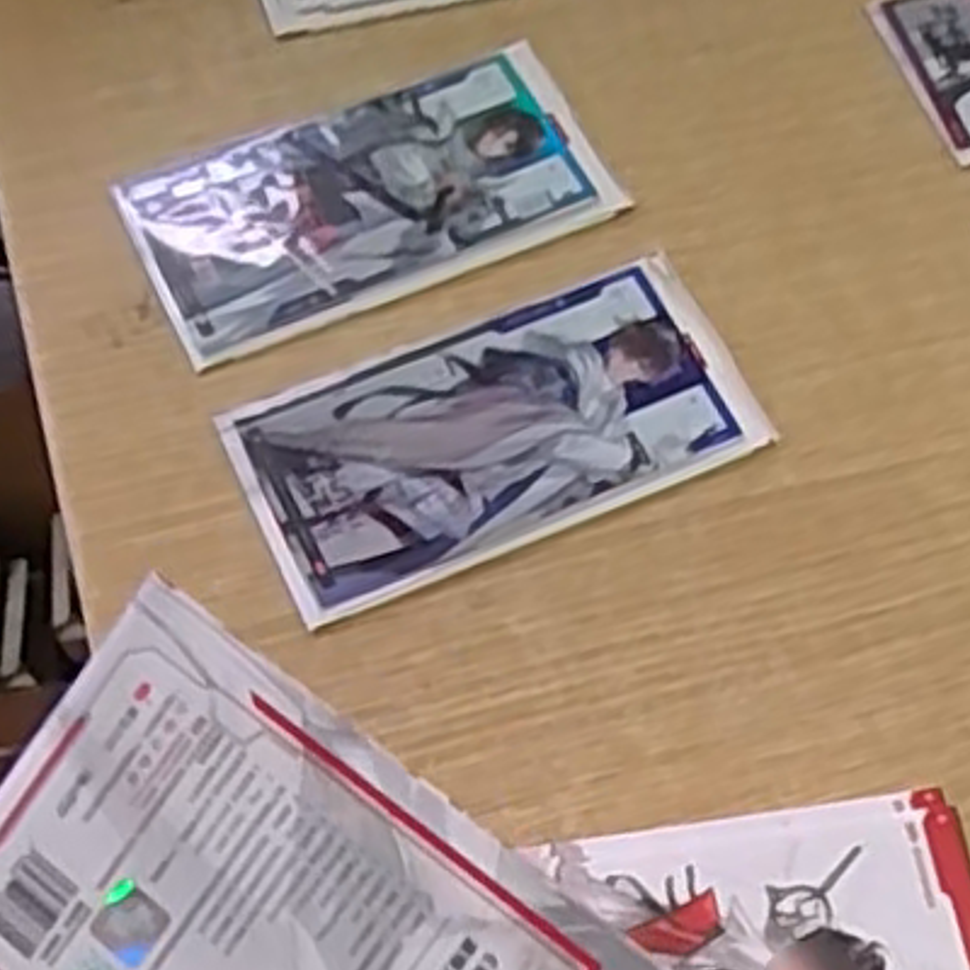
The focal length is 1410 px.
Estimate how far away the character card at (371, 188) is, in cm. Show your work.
Edge pixels: (148, 283), (576, 122)
Physical span ≈ 15.9 cm
Span in the image = √((576 - 148)² + (283 - 122)²) = 457 px
Depth = focal length × physical span / span in the image = 1410 × 15.9 / 457 = 49.1 cm
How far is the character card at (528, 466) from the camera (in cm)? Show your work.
Edge pixels: (261, 533), (722, 346)
Physical span ≈ 16.1 cm
Span in the image = √((722 - 261)² + (533 - 346)²) = 497 px
Depth = focal length × physical span / span in the image = 1410 × 16.1 / 497 = 45.7 cm
